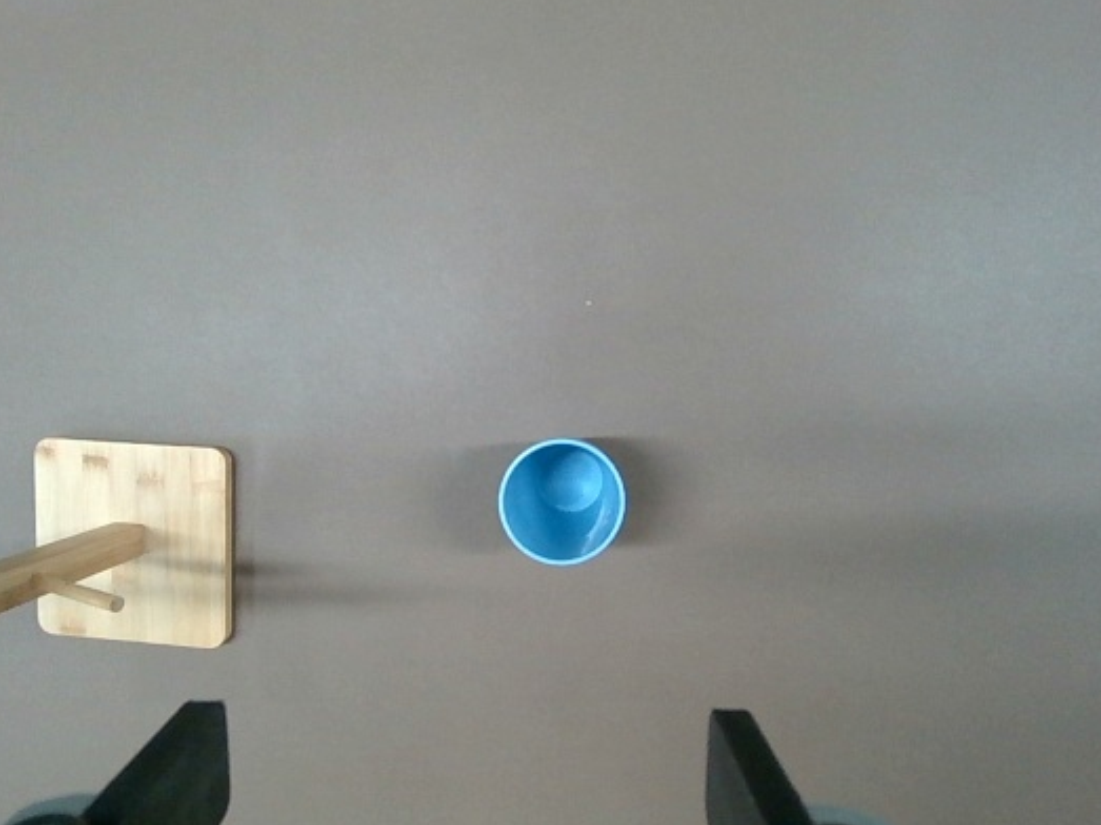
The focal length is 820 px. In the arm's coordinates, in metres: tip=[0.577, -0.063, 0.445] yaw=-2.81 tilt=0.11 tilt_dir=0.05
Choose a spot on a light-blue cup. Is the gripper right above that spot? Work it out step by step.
Light-blue cup: at (563, 491)
Going straight down, the gripper lands at: (573, 496)
Offset right in the image ~ -0.007 m
Offset up in the image ~ 0.004 m
Image right, in the arm's axes = (cos(yaw), sin(yaw)) = (cos(-2.81), sin(-2.81)) = (-0.946, -0.326)
Image up, in the arm's axes = (-sin(yaw), cos(yaw)) = (0.326, -0.946)
Move = offset right * image right + offset up * image up = -0.007 * (-0.946, -0.326) + 0.004 * (0.326, -0.946) = (0.008, -0.002) m
New position = tip + move = (0.577, -0.063) + (0.008, -0.002) = (0.585, -0.065) m
Distance to move = sqrt(0.008**2 + (-0.002)**2) = 0.008 m
Lined up (within 0.02 m)? 0.008 < 0.02, so yes
